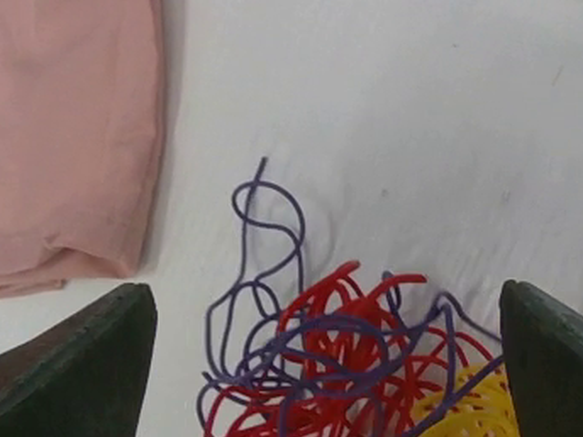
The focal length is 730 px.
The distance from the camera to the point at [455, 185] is 9.8in.
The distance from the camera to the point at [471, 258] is 9.5in.
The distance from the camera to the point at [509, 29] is 9.8in.
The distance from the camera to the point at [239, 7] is 12.2in.
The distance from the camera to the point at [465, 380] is 9.1in.
